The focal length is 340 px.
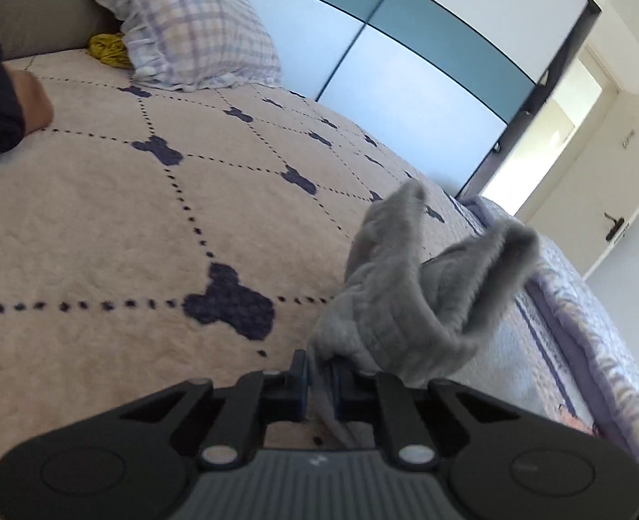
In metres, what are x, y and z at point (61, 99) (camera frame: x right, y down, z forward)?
(-0.328, -0.211, 0.299)

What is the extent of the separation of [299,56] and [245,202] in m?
1.408

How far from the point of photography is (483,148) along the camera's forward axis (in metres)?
1.531

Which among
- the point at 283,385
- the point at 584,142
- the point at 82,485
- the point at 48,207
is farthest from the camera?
the point at 584,142

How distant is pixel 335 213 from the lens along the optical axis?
17.59 inches

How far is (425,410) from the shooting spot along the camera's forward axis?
0.292ft

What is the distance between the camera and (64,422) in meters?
0.100

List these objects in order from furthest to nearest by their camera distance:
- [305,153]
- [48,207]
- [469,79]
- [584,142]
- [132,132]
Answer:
[584,142]
[469,79]
[305,153]
[132,132]
[48,207]

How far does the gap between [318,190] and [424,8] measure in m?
1.400

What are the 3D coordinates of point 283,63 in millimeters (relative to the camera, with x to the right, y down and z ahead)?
(-173, -952, 1425)

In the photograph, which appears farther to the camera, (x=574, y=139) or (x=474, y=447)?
(x=574, y=139)

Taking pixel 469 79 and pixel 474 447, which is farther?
pixel 469 79

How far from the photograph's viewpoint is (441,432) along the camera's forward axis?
0.077m

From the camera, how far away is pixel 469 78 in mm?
1356

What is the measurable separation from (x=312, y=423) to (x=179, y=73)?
600mm

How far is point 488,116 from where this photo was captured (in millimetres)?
1442

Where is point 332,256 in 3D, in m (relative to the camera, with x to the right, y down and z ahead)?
(0.013, -0.004, 0.343)

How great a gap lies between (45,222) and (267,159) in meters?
0.336

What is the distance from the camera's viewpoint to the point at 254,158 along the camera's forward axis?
0.446 m

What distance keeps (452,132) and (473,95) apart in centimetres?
23.0

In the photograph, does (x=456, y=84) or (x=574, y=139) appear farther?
(x=574, y=139)

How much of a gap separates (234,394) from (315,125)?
820 mm

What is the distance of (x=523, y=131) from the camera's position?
1454mm
